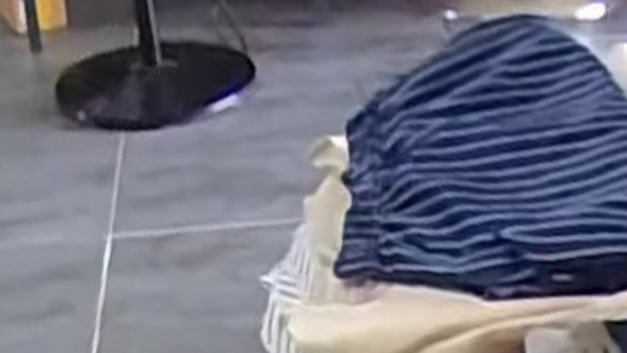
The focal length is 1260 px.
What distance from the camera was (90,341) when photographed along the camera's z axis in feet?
4.557

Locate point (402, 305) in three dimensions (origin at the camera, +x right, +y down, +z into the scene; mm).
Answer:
(51, 74, 723)

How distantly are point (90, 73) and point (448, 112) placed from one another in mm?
1279

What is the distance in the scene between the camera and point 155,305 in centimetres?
153.1

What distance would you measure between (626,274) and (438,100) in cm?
18.9

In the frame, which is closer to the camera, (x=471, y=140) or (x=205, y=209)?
(x=471, y=140)

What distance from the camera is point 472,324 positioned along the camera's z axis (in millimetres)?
690

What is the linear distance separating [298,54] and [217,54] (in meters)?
0.132

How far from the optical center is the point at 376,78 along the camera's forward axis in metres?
1.900

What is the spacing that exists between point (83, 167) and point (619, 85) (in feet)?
3.496

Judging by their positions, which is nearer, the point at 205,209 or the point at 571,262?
the point at 571,262

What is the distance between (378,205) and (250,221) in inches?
34.09

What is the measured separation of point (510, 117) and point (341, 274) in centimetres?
14.5

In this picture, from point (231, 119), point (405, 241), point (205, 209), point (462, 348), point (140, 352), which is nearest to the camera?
point (462, 348)

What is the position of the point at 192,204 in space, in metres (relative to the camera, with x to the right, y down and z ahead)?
(-0.166, 0.037, 1.714)

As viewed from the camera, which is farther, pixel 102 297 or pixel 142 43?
pixel 142 43

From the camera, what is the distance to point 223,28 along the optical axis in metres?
2.098

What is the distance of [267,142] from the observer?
1853mm

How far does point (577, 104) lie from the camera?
78.4 centimetres

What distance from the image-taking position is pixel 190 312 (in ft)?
4.977

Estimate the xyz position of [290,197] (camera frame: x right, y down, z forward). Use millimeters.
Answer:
(-31, 28, 1684)

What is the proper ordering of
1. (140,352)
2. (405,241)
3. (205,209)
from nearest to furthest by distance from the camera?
(405,241) < (140,352) < (205,209)

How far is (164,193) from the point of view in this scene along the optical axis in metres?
1.739
